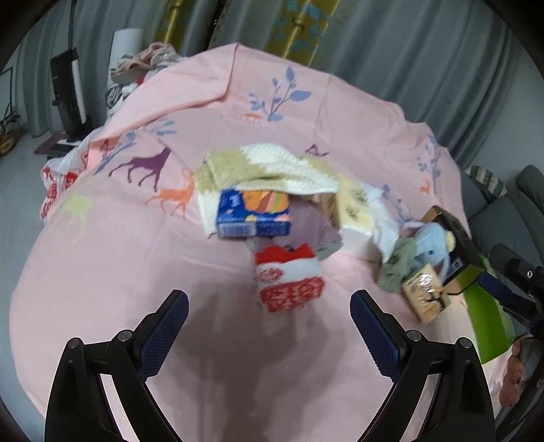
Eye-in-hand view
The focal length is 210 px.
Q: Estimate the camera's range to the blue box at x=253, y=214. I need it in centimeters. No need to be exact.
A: 20 centimeters
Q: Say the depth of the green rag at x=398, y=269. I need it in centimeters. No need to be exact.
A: 21 centimeters
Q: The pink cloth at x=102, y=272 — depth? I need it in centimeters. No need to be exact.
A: 14 centimeters
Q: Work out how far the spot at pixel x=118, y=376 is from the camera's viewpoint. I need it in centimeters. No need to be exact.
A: 4 centimeters
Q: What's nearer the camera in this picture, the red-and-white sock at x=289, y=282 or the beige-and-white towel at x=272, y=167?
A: the red-and-white sock
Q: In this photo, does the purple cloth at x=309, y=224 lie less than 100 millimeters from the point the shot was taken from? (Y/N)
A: N
